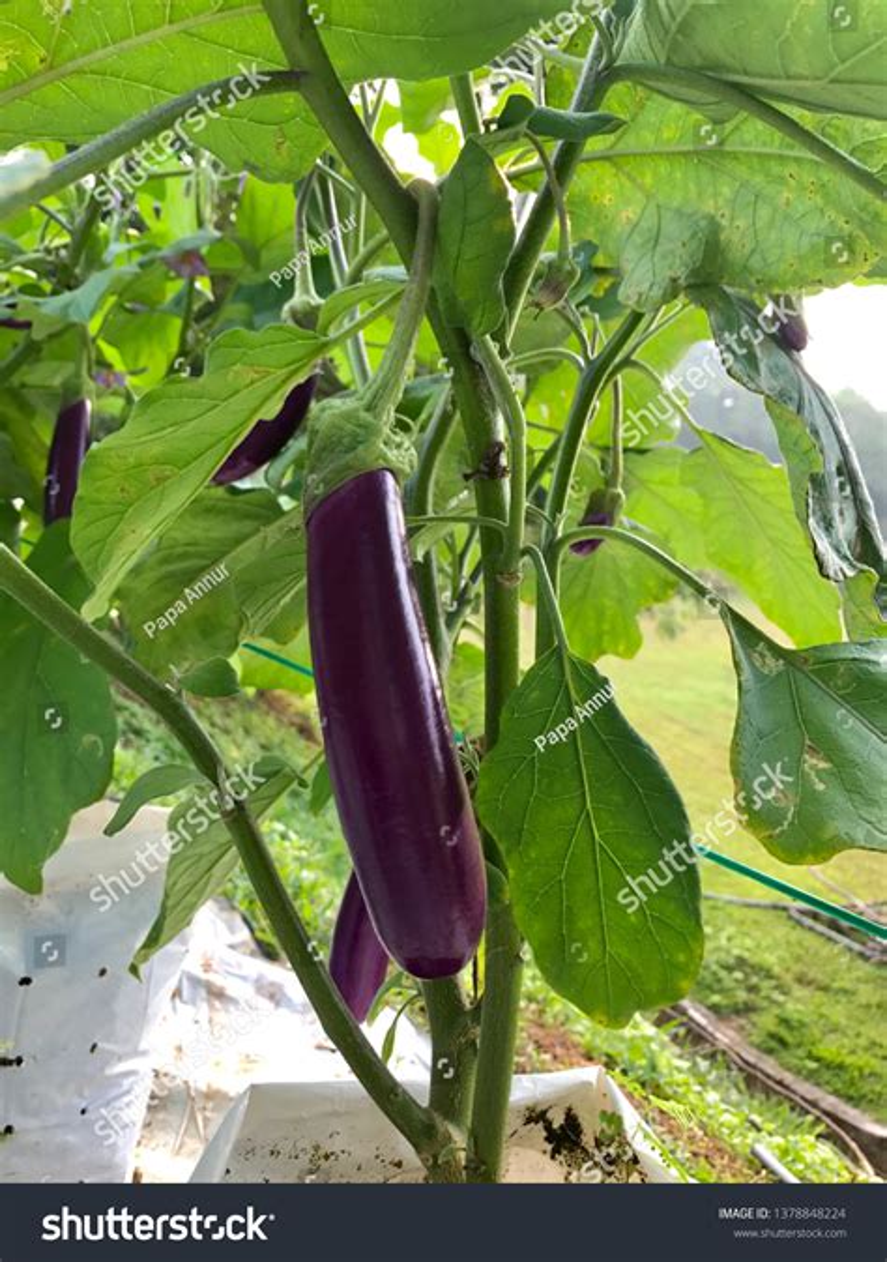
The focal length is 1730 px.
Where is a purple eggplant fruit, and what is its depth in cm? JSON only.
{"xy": [390, 731], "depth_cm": 63.7}
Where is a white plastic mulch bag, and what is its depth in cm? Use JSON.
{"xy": [380, 1154], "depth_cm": 93.9}
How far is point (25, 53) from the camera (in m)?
0.707
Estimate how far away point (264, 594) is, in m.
0.879
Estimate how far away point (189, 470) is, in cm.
74.6
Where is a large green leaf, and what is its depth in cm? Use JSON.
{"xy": [594, 847], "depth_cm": 74.2}
